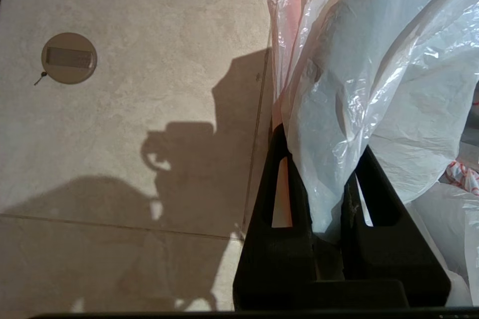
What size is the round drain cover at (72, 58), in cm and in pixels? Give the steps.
Actual size: about 6.0 cm
Edges: (41, 58), (96, 58)
Size in the image = 96 - 41 = 55 px
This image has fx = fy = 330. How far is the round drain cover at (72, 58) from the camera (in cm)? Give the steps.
Depth = focal length * actual size / size in the image = 330 * 6.0 / 55 = 36.0 cm
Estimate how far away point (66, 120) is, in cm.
37.0
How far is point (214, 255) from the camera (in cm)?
37.9
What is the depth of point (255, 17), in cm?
40.1
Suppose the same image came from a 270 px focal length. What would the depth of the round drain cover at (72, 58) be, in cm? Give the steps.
Depth = focal length * actual size / size in the image = 270 * 6.0 / 55 = 29.5 cm
